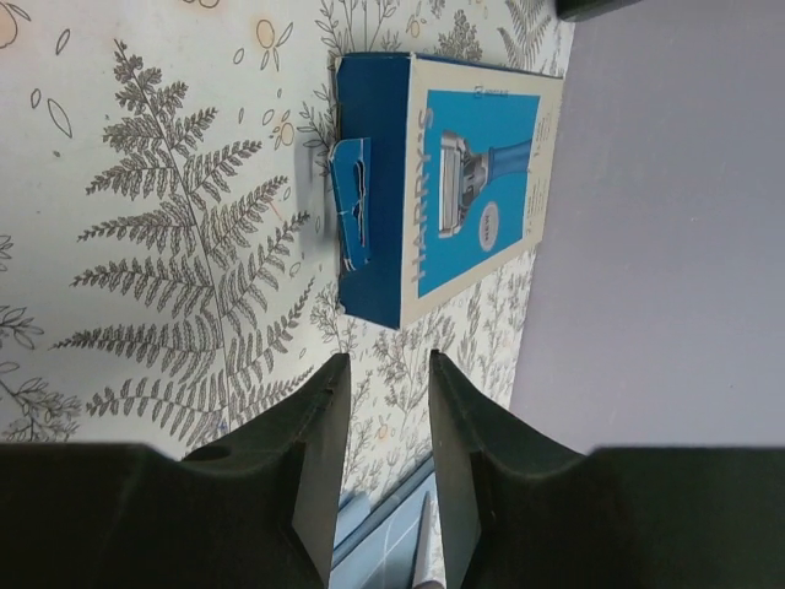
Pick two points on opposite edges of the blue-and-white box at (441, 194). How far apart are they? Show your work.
Real size ≈ 11.0 cm
Endpoints: (434, 307), (450, 60)
Apparent size = √((450 - 434)² + (307 - 60)²) = 248 px
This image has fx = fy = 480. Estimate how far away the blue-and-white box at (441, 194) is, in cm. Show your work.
Depth = focal length × real size / apparent size = 480 × 11.0 / 248 = 21.3 cm
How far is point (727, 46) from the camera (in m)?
0.377
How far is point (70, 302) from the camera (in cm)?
13.1
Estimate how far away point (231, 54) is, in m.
0.154
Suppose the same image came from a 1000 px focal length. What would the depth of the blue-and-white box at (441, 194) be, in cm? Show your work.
Depth = focal length × real size / apparent size = 1000 × 11.0 / 248 = 44.4 cm
